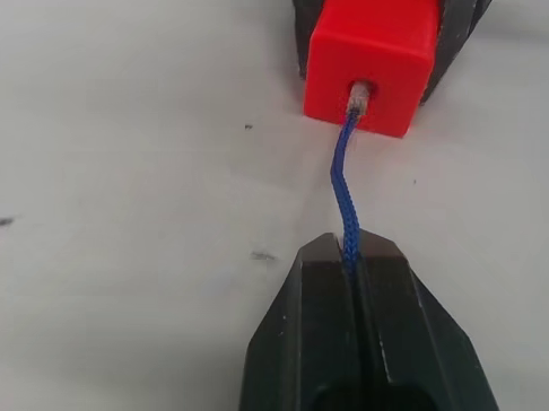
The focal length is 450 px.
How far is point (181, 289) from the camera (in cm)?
10.7
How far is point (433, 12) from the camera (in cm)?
11.6
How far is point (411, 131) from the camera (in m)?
0.135
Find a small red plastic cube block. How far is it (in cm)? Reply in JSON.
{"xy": [376, 29], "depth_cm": 11.0}
